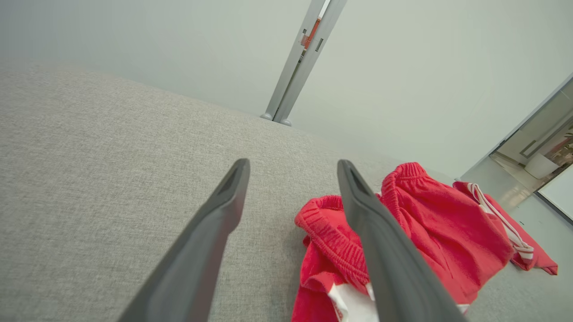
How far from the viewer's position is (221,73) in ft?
1.949

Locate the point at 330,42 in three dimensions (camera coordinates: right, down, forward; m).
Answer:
(0.119, -0.304, 0.591)

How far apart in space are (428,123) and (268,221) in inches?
33.36

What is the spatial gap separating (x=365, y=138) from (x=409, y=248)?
32.03 inches

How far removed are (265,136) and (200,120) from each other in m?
0.094

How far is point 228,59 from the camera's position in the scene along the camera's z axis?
57.5 cm

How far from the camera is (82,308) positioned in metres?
0.112

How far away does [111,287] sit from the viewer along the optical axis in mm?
124

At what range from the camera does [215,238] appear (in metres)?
0.070

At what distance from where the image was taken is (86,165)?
0.173m

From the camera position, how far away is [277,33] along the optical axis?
554 mm

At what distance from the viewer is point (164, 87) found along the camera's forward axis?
0.594 meters

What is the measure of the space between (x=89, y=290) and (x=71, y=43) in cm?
65.0

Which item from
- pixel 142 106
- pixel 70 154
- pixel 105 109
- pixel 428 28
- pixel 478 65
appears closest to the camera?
pixel 70 154

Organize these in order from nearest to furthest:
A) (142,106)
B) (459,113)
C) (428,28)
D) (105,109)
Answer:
(105,109)
(142,106)
(428,28)
(459,113)

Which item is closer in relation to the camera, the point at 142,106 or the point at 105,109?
the point at 105,109

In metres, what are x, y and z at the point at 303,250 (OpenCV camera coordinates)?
(0.015, 0.088, 0.197)

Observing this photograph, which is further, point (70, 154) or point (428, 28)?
point (428, 28)

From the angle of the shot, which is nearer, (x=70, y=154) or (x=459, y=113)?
(x=70, y=154)

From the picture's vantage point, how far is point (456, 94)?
0.752 meters

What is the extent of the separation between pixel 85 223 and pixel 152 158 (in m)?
0.077

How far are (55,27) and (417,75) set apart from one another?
98.1 centimetres

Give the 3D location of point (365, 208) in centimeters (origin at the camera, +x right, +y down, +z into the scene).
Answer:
(2.7, 1.9, 7.6)
